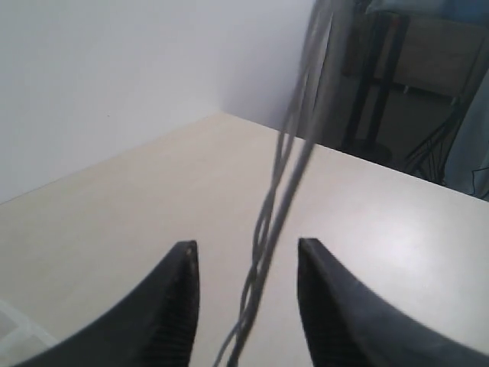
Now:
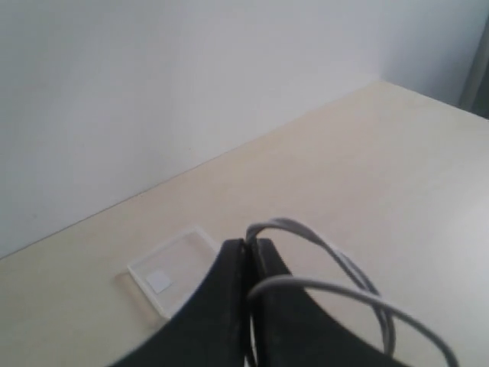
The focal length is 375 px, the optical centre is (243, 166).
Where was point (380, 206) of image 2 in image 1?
[219, 227]
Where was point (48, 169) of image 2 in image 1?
out of view
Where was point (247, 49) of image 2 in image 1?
[53, 57]
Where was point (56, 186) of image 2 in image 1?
out of view
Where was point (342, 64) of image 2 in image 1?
[177, 90]
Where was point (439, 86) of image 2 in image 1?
[274, 123]
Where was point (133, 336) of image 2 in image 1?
out of view
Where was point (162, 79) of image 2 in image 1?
out of view
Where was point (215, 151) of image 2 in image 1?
[17, 183]
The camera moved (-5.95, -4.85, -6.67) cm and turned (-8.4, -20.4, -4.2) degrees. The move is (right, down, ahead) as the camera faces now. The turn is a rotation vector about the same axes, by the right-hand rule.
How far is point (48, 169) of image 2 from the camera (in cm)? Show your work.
In image 1: out of view, so can't triangulate
Estimated depth: about 49.7 cm
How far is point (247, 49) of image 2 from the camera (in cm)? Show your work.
In image 1: (53, 57)
Lens distortion: small
Without the rotation = (53, 57) rotated by (8.4, 20.4, 4.2) degrees = (205, 0)
Shift in y = 0 - 49 = -49 px
Pixels from centre = 0 - 166 = -166 px
Depth = (focal length * move down - pixels from centre * move ahead) / shift = (375 * (-4.85) - (-166) * (-6.67)) / (-49) = (-1818.75 - 1107.22) / (-49) = -2925.97 / (-49) = 59.7 cm
